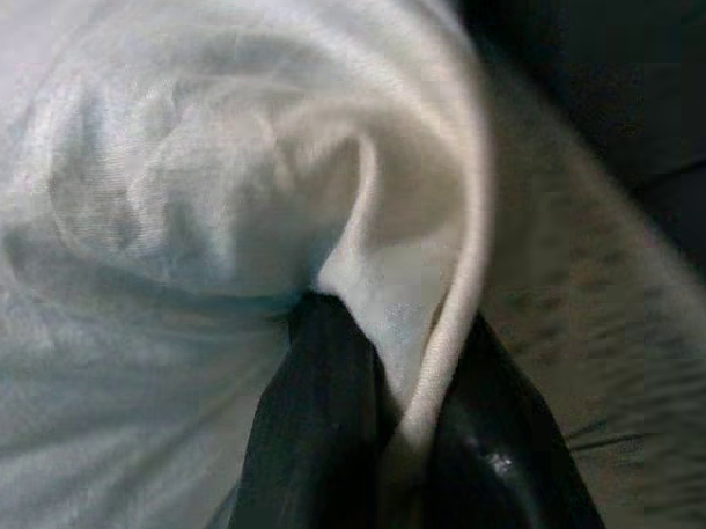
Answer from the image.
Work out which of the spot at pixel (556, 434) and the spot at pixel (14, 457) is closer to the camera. Closer: the spot at pixel (556, 434)
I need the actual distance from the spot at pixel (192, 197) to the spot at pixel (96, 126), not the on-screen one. That's roughly 20mm.
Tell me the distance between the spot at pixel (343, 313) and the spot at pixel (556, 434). 32mm or so.
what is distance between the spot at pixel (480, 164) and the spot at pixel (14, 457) Approximately 94mm.
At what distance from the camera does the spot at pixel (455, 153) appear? Somewhere near 71mm.
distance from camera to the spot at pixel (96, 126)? The camera is 71mm from the spot at pixel (96, 126).
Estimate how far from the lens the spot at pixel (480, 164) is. I'd say 69mm.
